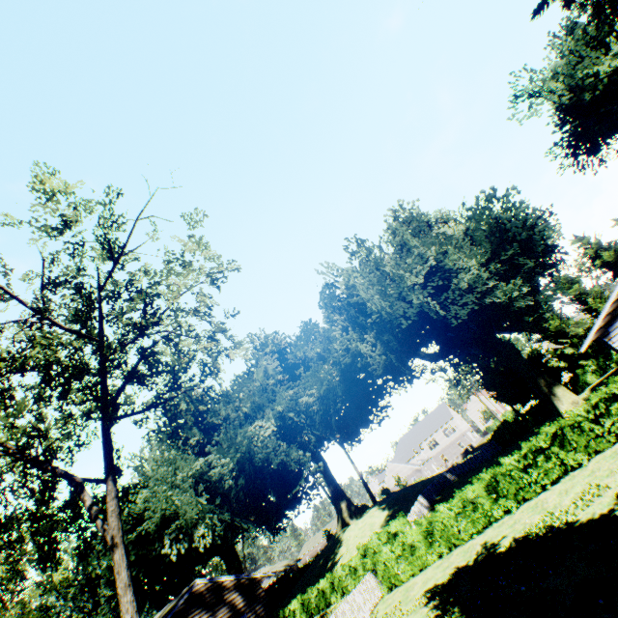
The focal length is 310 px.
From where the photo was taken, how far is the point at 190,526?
27.5 meters

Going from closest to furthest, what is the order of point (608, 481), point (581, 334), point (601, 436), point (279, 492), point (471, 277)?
point (608, 481) → point (601, 436) → point (471, 277) → point (279, 492) → point (581, 334)

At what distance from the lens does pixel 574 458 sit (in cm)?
1455

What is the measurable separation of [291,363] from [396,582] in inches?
1237

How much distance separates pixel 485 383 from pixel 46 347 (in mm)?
55865

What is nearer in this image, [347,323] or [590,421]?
[590,421]

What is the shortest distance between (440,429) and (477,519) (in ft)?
207

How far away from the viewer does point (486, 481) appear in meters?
16.3

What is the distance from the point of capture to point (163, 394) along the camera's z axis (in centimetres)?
1620

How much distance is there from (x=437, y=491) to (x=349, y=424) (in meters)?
13.5

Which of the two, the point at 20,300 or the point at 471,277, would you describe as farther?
the point at 471,277

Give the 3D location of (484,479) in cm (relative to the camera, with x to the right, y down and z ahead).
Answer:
(922, 896, 1625)

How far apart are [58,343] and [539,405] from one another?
48.1 m

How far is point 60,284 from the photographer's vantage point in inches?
488

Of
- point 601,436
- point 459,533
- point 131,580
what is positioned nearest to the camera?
point 131,580

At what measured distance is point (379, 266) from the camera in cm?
3453

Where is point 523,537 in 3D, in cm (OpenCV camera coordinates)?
(817, 868, 1175)

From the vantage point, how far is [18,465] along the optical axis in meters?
15.3

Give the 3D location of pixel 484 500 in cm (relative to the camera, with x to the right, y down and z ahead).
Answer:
(918, 1004, 1619)

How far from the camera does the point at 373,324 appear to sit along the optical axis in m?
28.9

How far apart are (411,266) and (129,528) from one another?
3299 centimetres

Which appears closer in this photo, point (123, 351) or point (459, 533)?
point (123, 351)

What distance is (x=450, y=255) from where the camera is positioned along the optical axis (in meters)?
25.7
